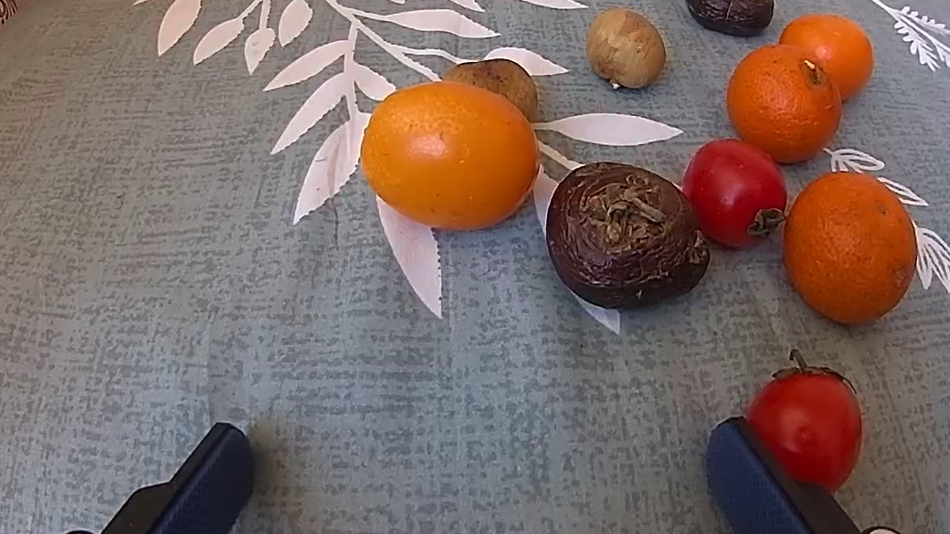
will need to grip the large orange located at (448,152), how wide is it
Report lengths in cm. Reply in plain English.
Around 4.2 cm, I'd say.
Distance between the large orange located at (448,152) and the red fruit located at (732,182) please
Report lengths in cm. Reply in plain English.
About 7.1 cm, straight-line.
